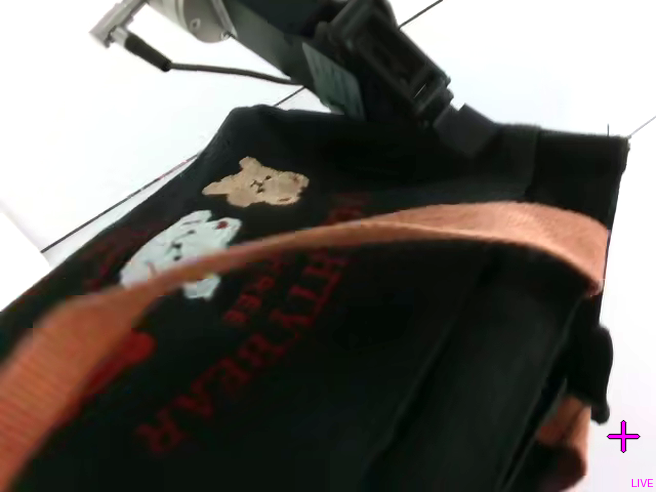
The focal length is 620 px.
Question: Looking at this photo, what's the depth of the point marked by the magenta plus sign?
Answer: About 0.444 meters from the camera.

